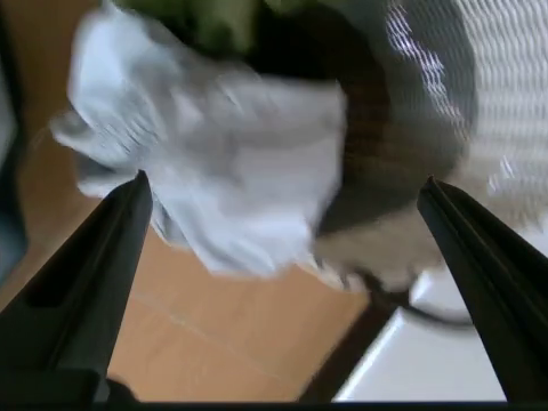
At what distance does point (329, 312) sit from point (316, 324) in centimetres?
4.1

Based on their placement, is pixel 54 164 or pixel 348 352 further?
pixel 348 352

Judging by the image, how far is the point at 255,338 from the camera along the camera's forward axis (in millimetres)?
792

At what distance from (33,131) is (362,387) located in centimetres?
81.4

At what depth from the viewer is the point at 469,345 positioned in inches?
29.67

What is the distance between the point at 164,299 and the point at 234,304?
141 millimetres

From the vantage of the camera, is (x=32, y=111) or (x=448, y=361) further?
(x=448, y=361)

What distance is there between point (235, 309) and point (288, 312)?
12.3cm

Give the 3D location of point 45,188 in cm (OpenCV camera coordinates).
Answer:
(-34.5, -2.5, 54.6)

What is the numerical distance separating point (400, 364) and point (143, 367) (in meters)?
0.539

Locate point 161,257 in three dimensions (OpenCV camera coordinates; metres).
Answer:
(-0.199, 0.092, 0.654)

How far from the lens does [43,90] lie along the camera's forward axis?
510mm

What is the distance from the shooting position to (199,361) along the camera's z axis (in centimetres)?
74.7

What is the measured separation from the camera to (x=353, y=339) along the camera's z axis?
2.979 feet

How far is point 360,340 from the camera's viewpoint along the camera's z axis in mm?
916

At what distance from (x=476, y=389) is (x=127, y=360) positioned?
2.140 feet

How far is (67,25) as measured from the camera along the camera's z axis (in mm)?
504

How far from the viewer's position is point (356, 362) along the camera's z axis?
0.884 meters

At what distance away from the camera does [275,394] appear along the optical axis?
0.865 m

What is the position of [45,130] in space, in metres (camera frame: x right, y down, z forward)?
(-0.333, -0.109, 0.526)
